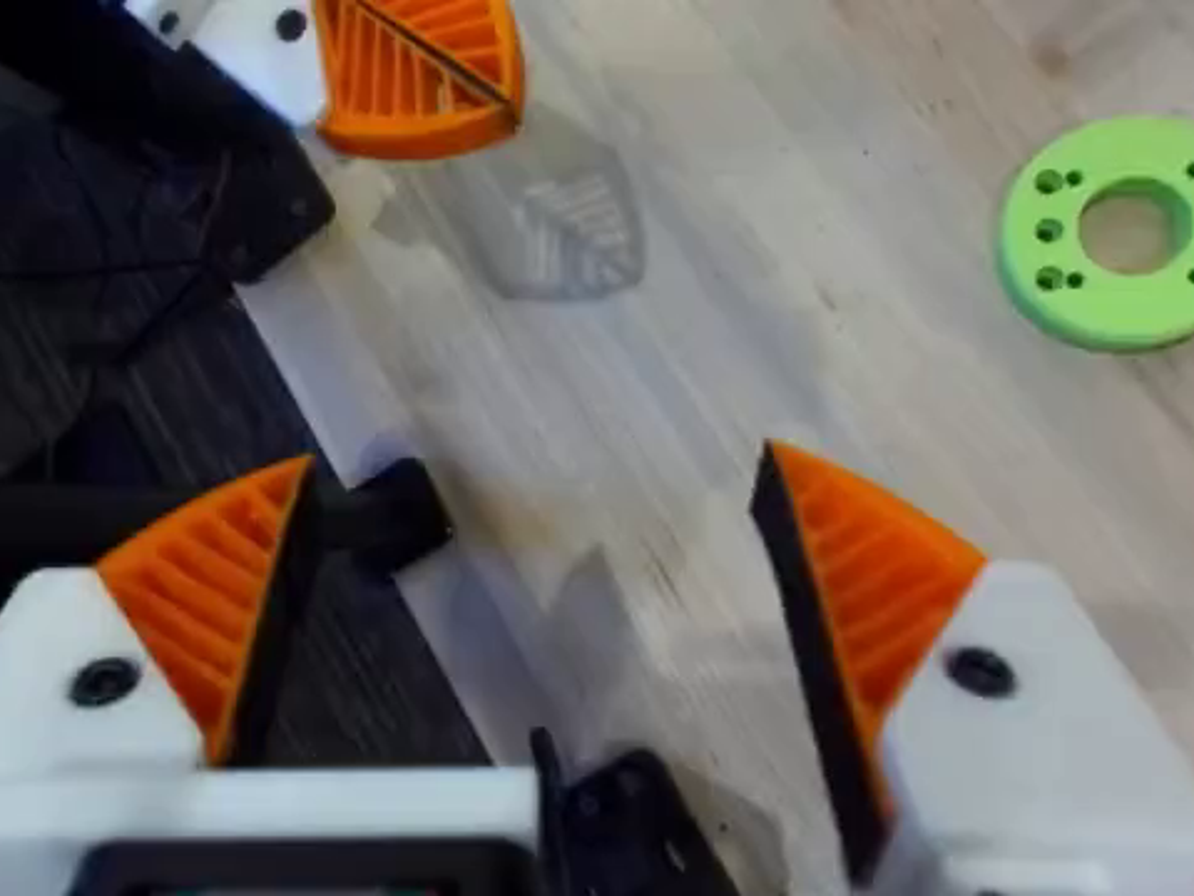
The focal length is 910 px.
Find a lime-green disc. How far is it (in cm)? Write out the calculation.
Position in the image: (1152, 158)
Edge pixels: (1135, 118), (1135, 349)
Size in pixels = 349 - 118 = 231 px
Actual size ~ 8.9 cm
Distance from the camera = focal length * actual size / size in pixels = 910 * 8.9 / 231 = 35.1 cm
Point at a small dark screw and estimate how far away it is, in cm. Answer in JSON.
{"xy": [976, 668], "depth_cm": 12.2}
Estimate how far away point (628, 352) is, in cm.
41.6
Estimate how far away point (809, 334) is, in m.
0.394
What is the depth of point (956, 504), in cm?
37.0
